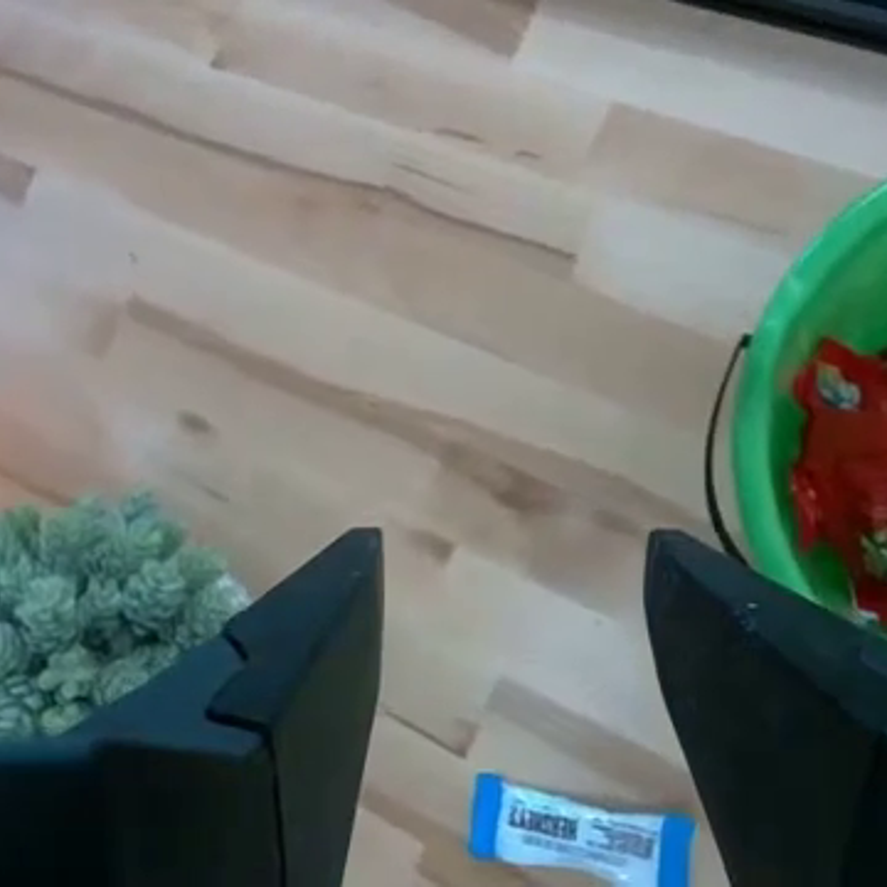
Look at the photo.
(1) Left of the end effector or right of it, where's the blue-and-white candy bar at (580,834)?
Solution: Pretty sure it's right.
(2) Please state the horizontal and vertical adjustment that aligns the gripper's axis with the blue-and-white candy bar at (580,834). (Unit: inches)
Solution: You'd move 1.6 inches to the right and 8.5 inches down.
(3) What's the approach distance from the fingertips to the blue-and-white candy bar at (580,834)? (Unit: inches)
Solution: Still 6.2 inches.
